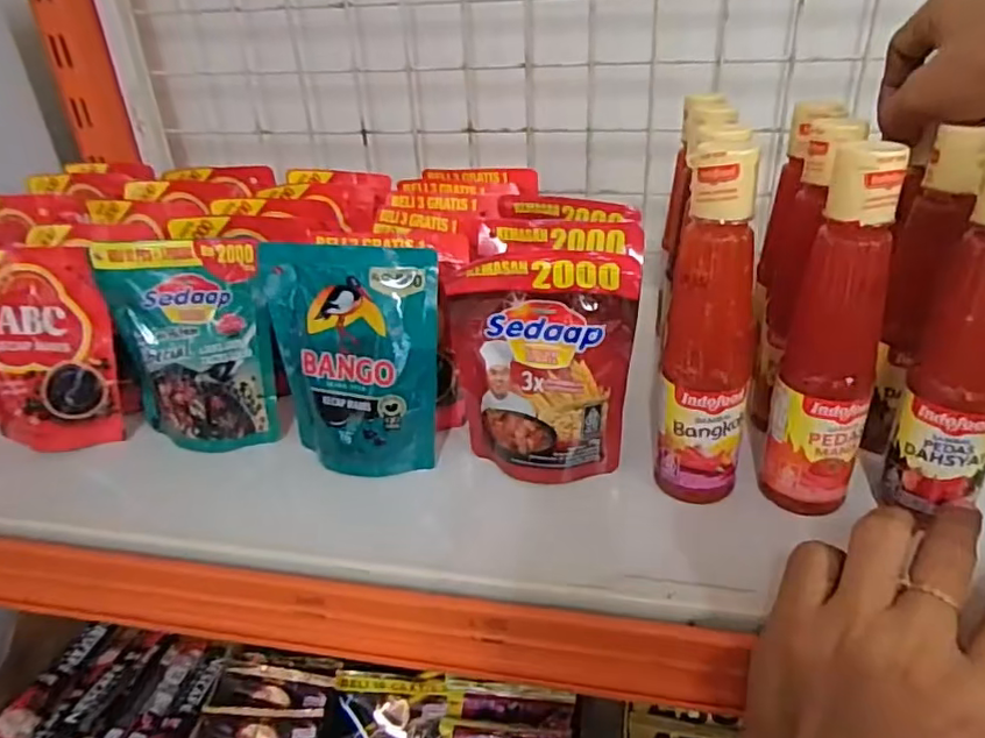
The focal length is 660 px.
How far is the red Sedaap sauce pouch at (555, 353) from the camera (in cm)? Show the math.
Endpoints: (543, 250), (543, 483)
Real size ≈ 11.3 cm
Size in the image = 483 - 250 = 233 px
Distance from the camera = focal length × real size / size in the image = 660 × 11.3 / 233 = 32.0 cm
